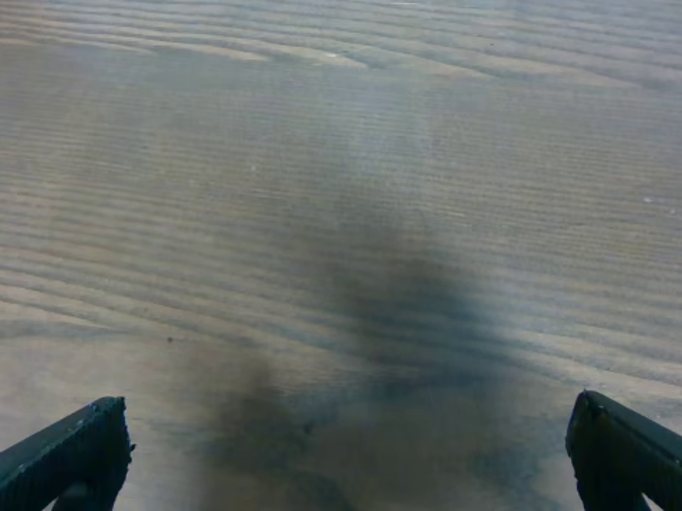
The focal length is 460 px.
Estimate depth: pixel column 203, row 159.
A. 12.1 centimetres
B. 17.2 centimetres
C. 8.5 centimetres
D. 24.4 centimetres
D. 24.4 centimetres
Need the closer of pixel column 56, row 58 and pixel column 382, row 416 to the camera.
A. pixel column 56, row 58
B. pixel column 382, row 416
B. pixel column 382, row 416
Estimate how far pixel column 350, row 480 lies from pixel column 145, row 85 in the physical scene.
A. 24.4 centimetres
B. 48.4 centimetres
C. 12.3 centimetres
A. 24.4 centimetres
